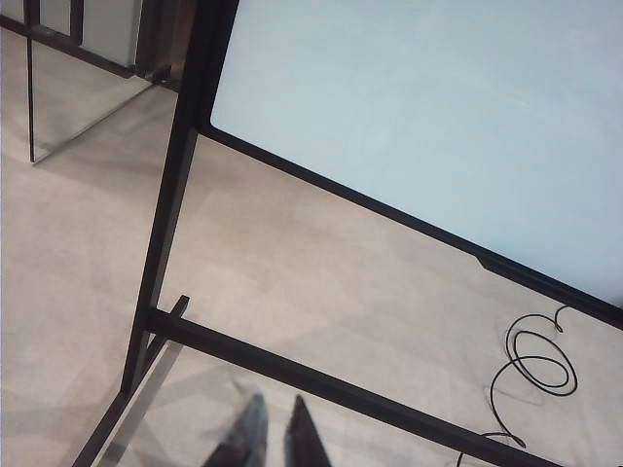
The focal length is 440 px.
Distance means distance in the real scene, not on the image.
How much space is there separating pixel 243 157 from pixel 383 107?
146.7cm

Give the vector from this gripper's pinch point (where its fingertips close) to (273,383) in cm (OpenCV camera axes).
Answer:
(-10.8, 33.4, 100.8)

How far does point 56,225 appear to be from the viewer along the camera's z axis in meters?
1.241

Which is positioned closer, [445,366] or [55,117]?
[445,366]

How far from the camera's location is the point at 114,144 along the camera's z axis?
1623mm

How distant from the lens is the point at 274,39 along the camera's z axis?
470 millimetres

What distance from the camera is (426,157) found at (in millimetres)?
510

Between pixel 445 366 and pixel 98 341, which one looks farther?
pixel 445 366

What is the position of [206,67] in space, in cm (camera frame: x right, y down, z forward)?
(-12.5, -18.4, 48.9)

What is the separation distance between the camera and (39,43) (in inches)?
78.16

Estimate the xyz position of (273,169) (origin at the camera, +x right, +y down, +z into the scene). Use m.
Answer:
(-0.201, -0.278, 1.892)

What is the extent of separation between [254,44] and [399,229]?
1483 mm

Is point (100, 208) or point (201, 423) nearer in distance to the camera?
point (201, 423)

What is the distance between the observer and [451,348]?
1.433 metres

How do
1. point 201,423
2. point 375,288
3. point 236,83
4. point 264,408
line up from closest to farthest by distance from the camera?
1. point 236,83
2. point 201,423
3. point 264,408
4. point 375,288

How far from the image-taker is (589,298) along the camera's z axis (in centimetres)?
56.5

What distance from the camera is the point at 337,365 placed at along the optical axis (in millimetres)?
1218

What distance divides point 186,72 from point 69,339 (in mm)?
785

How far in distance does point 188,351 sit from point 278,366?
41.2 centimetres

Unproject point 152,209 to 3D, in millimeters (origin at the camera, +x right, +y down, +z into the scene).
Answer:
(-540, -80, 1427)

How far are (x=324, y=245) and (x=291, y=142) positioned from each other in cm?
109.4

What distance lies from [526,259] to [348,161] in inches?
10.12

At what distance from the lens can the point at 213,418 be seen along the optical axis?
0.985 metres

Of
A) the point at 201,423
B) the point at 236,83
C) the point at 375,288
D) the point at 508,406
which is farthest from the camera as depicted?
the point at 375,288

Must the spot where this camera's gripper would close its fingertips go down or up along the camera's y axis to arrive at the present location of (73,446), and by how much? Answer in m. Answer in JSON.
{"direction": "down", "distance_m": 0.366}

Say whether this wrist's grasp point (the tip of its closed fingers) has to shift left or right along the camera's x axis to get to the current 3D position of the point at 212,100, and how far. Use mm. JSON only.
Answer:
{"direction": "left", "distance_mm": 115}

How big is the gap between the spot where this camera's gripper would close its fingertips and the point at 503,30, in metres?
0.445
